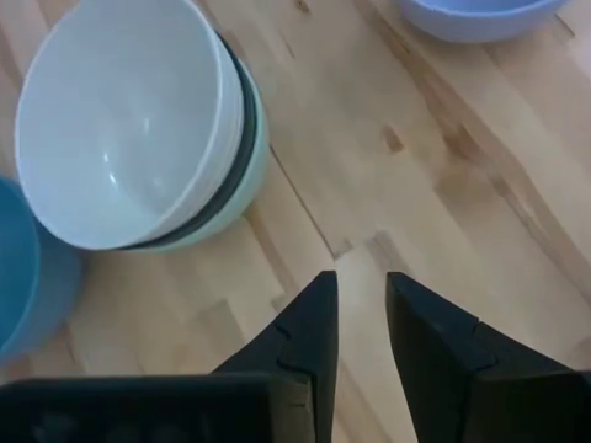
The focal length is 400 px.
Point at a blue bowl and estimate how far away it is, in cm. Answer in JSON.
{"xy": [10, 270], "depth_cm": 33.4}
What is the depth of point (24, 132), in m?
0.23
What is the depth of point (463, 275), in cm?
27.2
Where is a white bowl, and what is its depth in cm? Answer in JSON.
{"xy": [128, 124], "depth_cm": 26.4}
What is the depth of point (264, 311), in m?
0.30
